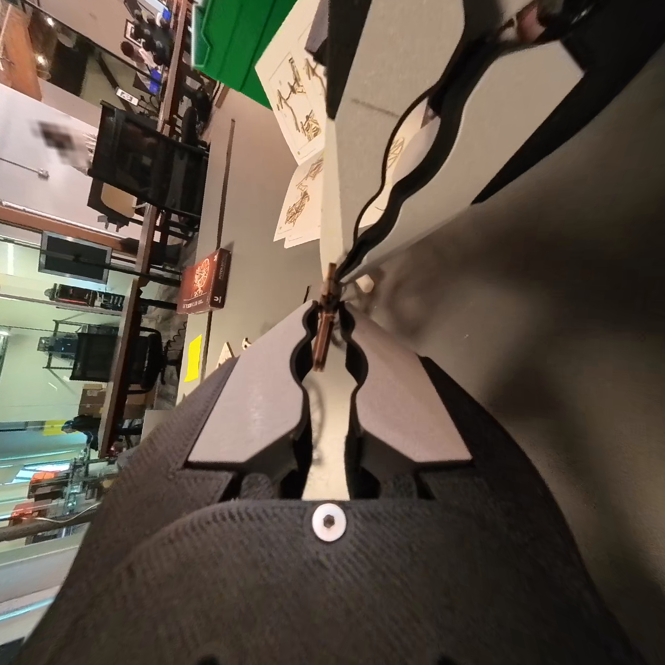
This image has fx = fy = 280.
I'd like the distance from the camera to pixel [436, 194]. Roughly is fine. 10 cm.
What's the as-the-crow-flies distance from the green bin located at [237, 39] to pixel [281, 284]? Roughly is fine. 26 cm.
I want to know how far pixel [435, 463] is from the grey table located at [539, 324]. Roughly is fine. 9 cm.
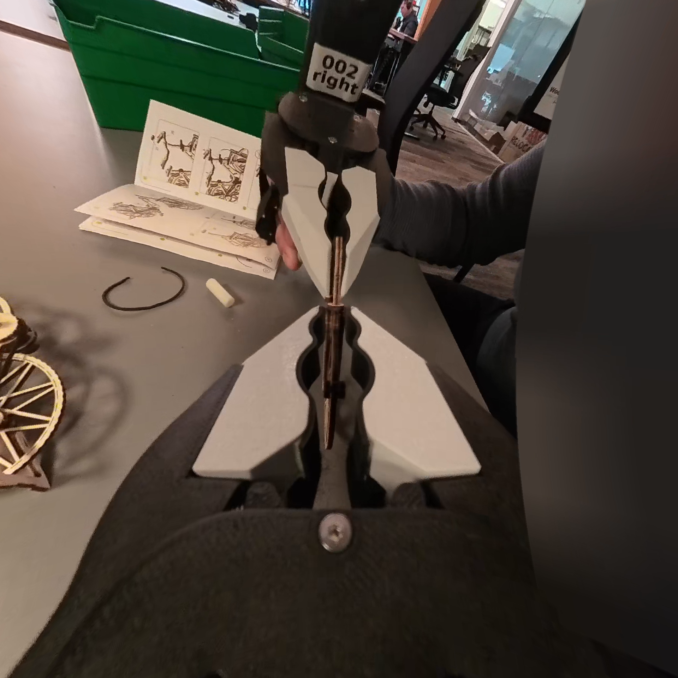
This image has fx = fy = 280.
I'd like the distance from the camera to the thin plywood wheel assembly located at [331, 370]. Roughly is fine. 14 cm.
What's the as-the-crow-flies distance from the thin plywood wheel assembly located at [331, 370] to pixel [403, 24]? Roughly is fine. 597 cm.
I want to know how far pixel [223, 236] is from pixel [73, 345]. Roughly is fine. 14 cm.
